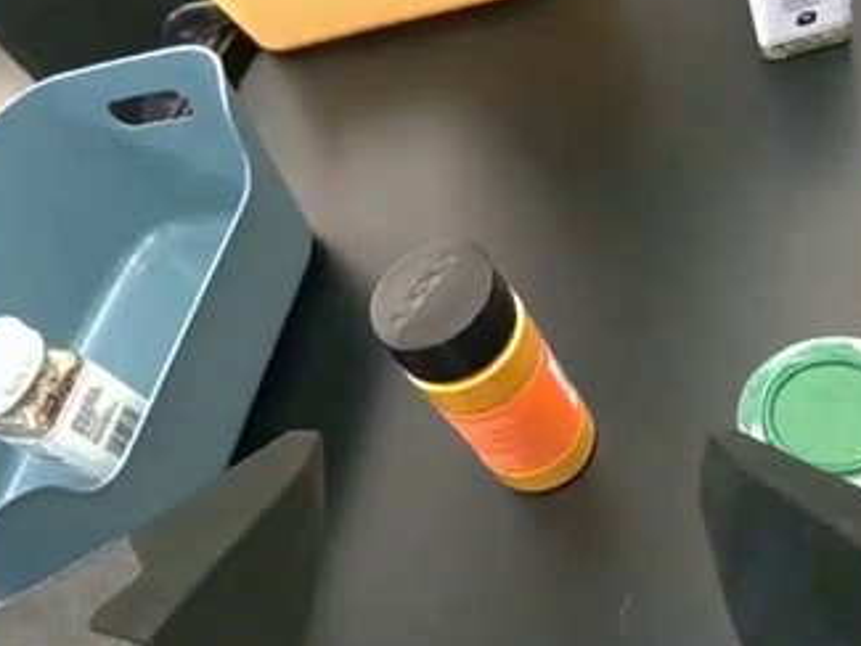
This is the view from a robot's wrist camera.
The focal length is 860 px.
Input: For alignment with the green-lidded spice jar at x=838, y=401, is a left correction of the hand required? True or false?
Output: False
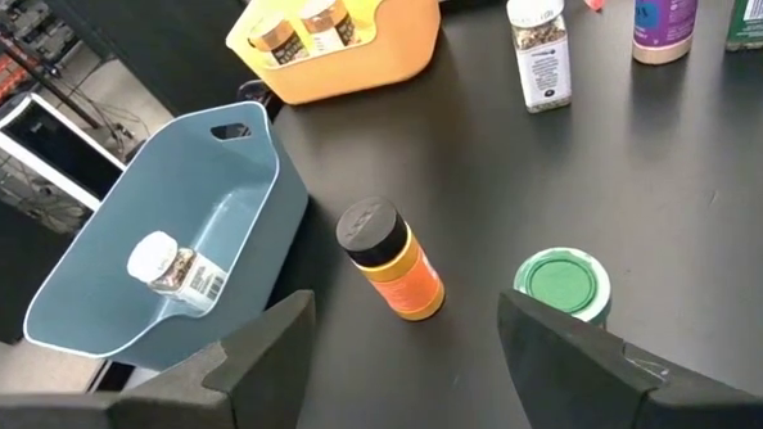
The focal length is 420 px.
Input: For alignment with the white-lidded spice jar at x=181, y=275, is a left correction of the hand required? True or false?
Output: True
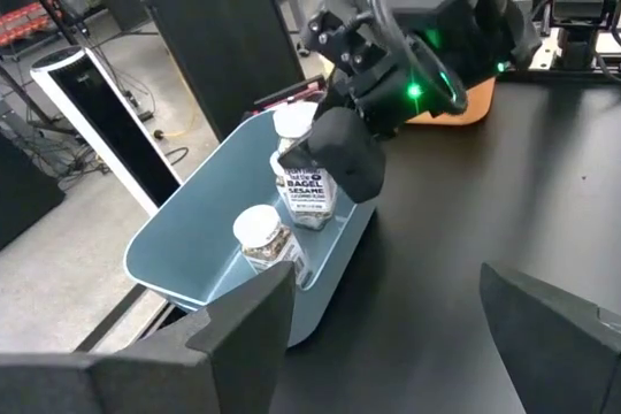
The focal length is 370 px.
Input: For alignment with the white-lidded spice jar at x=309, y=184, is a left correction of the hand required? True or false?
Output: True
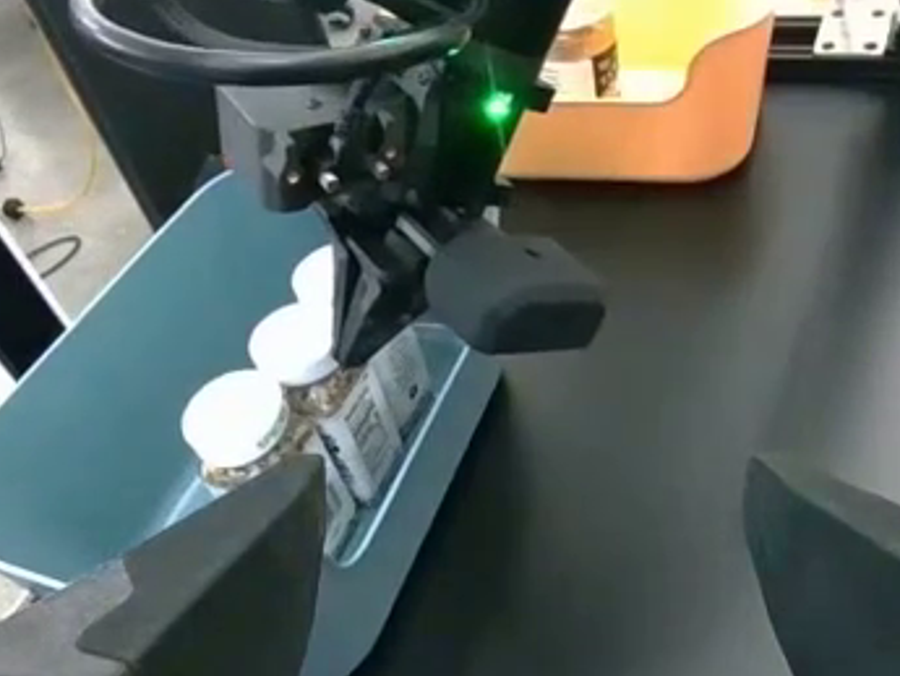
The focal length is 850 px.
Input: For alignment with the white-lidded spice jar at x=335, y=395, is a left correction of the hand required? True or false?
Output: True
